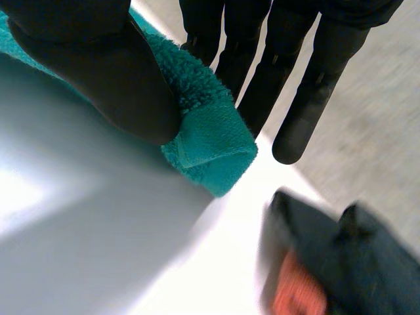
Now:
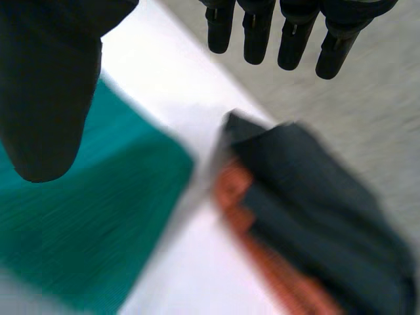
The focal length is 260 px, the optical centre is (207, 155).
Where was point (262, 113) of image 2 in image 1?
[300, 178]
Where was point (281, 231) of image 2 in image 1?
out of view
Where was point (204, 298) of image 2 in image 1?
out of view
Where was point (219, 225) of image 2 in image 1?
out of view
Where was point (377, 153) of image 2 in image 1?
out of view
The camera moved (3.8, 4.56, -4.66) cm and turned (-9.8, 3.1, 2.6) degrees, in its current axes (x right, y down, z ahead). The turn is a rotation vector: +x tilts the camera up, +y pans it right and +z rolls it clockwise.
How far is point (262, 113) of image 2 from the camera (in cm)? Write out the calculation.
Match in image 1: (300, 178)
Lens distortion: small
Without the rotation = (300, 178) rotated by (9.8, -3.1, -2.6) degrees = (284, 130)
Shift in x = 284 − 262 = 22 px
Pixels from centre = 284 − 207 = 77 px
Depth = (focal length × move right − pixels from centre × move ahead) ÷ shift = (260 × 3.8 − 77 × (-4.66)) ÷ 22 = (988 − (-358.82)) ÷ 22 = 1346.82 ÷ 22 = 61.2 cm
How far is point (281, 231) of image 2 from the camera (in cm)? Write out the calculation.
Match in image 1: out of view, so can't triangulate
Depth ≈ 22.1 cm
